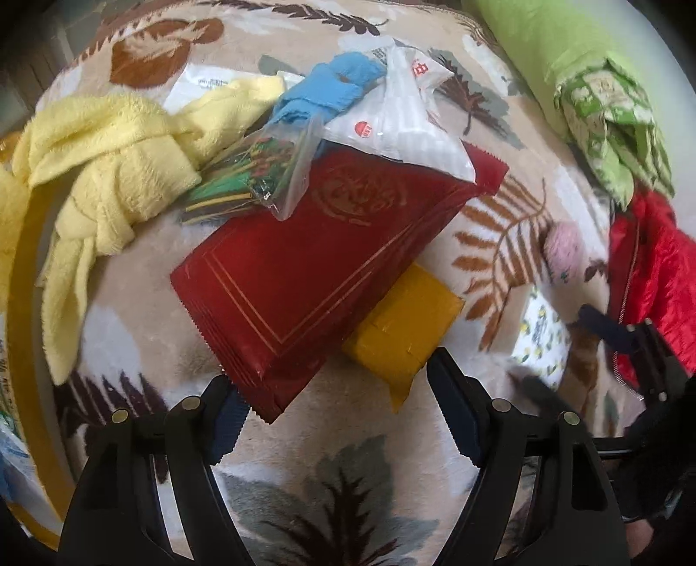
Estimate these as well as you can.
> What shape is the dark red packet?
Roughly rectangular
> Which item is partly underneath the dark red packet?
A yellow-orange package
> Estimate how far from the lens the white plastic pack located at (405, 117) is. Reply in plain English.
The z-distance from the camera to the white plastic pack located at (405, 117) is 4.0 inches.
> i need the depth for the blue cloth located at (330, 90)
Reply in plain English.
In this image, the depth of the blue cloth located at (330, 90) is roughly 4.0 inches.
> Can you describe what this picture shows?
Black gripper fingers reach toward a pile of packets and cloths on a beige fabric with a leaf pattern, with green and red fabric items off to the right.
